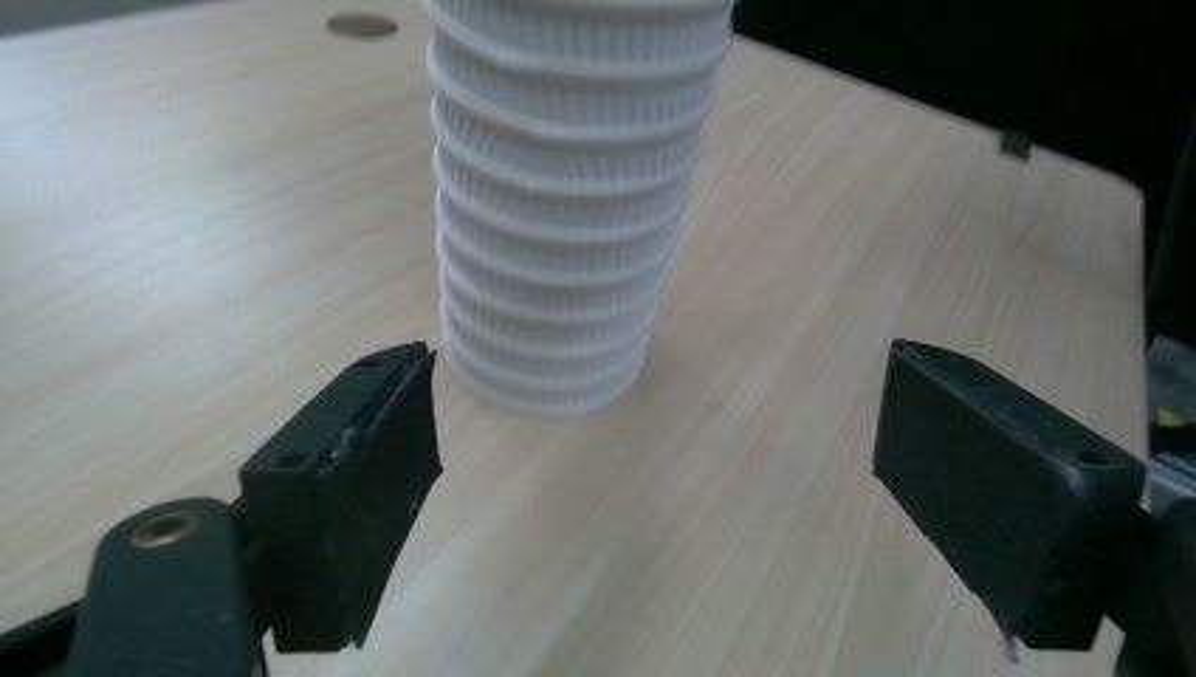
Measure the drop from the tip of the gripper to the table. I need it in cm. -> 9.1 centimetres
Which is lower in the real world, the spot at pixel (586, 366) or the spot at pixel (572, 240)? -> the spot at pixel (586, 366)
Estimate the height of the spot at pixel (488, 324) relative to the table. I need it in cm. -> 3.7 centimetres
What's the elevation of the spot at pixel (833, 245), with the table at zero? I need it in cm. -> 0.0 centimetres
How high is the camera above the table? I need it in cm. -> 17.4 centimetres
